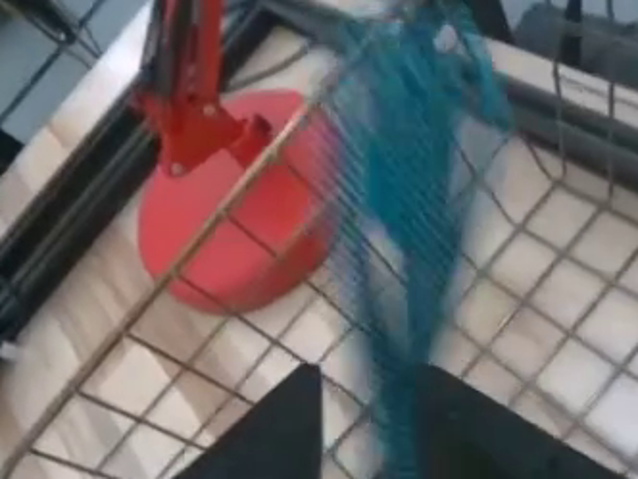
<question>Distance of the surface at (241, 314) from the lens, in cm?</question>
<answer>It's 33.9 centimetres away.</answer>
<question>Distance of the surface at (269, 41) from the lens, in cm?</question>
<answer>It's 41.4 centimetres away.</answer>
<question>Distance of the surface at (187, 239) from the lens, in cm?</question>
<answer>It's 34.9 centimetres away.</answer>
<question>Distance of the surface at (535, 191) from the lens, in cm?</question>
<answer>It's 28.8 centimetres away.</answer>
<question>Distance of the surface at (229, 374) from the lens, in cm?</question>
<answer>It's 32.8 centimetres away.</answer>
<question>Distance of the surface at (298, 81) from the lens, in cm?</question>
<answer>It's 38.4 centimetres away.</answer>
